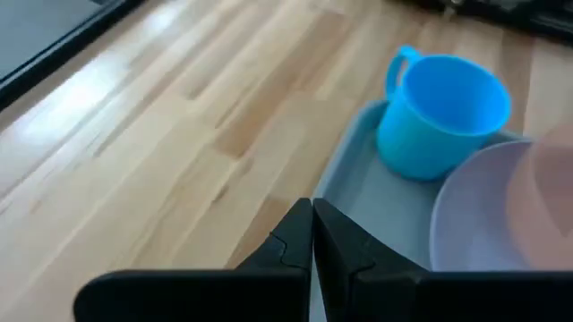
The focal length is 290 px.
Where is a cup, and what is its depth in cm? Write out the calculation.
Pixel: (448, 110)
Opposite edges: (430, 178), (456, 57)
Size in pixels = sqrt((456 - 430)^2 + (178 - 57)^2) = 124 px
Real size ≈ 11.0 cm
Depth = focal length * real size / size in pixels = 290 * 11.0 / 124 = 25.7 cm
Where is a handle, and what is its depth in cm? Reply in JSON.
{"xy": [408, 54], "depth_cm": 26.7}
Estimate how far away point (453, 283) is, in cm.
3.4
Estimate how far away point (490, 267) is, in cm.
25.0
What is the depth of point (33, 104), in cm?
33.3
